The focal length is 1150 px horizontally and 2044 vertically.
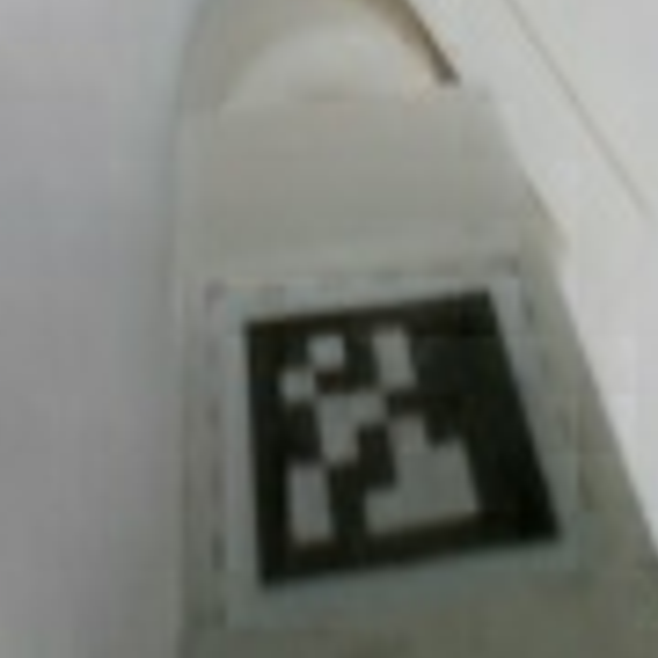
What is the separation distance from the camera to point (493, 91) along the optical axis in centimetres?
12.3

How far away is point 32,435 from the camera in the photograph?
15.8 centimetres

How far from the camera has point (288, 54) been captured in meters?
0.127

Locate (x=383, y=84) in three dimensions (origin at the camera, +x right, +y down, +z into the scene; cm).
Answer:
(0.6, -1.5, 12.5)

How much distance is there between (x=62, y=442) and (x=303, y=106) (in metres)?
0.053

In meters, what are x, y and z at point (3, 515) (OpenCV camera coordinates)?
(-0.045, 0.014, 0.160)

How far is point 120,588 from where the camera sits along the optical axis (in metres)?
0.164

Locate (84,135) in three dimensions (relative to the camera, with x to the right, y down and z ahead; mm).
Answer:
(-31, -14, 148)

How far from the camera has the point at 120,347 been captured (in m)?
0.155

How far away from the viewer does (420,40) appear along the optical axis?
4.93 inches

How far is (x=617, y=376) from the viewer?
0.134 metres

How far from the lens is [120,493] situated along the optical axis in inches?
6.32

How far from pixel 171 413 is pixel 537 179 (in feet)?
0.187

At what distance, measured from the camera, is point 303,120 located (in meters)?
0.118
